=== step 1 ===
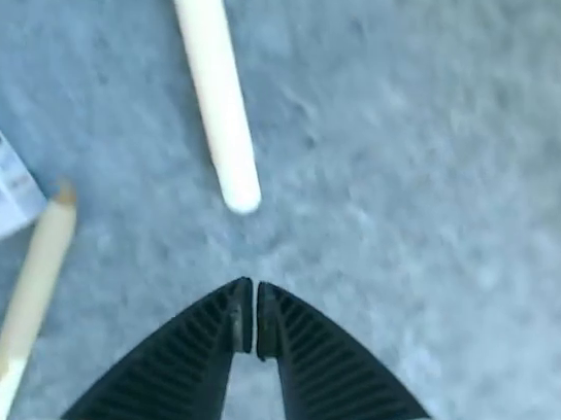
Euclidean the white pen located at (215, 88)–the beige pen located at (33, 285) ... 8.8 cm
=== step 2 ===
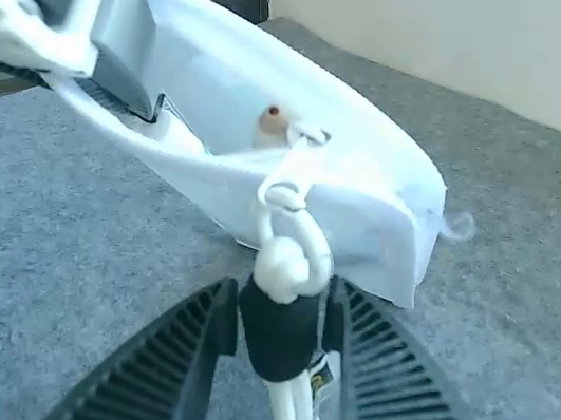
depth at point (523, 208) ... 34.7 cm
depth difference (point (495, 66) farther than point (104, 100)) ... 31.5 cm
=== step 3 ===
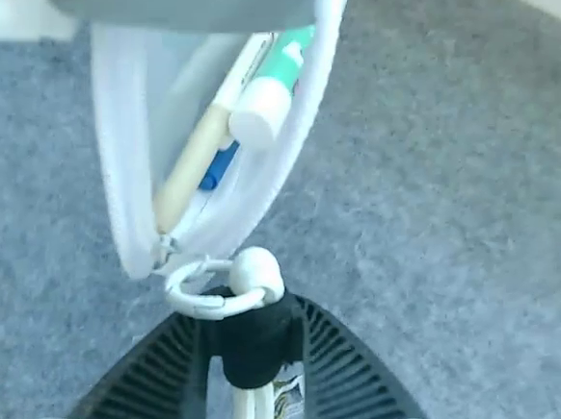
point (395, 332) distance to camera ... 23.7 cm
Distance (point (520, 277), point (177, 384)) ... 23.9 cm
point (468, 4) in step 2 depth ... 45.7 cm
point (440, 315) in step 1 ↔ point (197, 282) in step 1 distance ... 8.5 cm
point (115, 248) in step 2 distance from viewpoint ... 32.5 cm
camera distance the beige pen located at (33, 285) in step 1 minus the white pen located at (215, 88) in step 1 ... 2.5 cm
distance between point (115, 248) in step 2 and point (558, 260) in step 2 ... 28.9 cm
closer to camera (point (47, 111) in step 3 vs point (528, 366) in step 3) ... point (528, 366) in step 3
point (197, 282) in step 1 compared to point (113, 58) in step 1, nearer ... point (113, 58) in step 1
